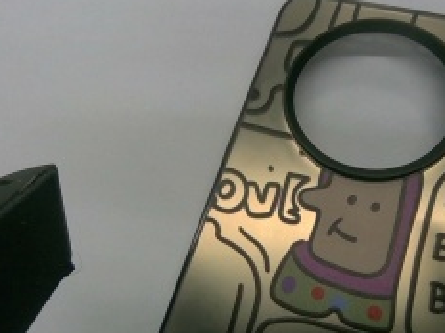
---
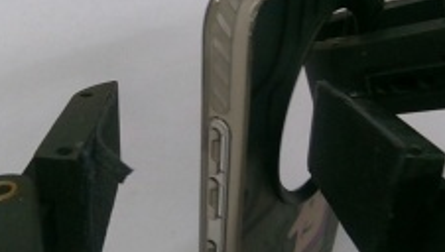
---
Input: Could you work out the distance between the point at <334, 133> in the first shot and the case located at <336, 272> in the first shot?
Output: 1.9 in
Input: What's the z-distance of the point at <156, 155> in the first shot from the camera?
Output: 6.0 in
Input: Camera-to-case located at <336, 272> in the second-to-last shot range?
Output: 4.6 in
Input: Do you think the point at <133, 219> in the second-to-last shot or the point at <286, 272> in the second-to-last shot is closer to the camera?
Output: The point at <286, 272> in the second-to-last shot
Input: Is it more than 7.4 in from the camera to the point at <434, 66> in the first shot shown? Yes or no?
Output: No
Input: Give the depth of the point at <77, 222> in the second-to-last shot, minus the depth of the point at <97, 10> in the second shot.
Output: -5.0 in
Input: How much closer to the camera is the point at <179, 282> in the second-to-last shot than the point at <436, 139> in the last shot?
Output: 7.2 in
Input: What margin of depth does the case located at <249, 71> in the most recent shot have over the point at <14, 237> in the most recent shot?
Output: 0.8 in
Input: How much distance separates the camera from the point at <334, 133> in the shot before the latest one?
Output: 5.5 in
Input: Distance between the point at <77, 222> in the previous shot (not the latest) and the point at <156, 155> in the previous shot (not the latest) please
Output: 1.5 in
